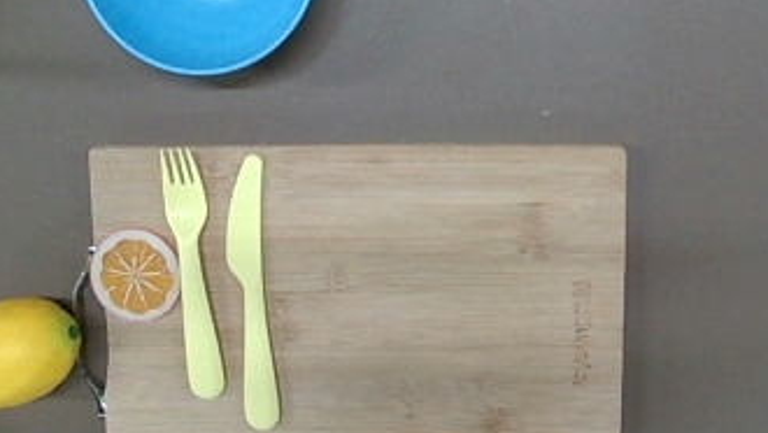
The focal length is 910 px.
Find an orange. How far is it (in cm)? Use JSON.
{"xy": [131, 273], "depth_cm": 55.6}
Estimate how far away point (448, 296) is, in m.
0.559
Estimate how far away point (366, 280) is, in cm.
55.8
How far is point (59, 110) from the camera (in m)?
0.558
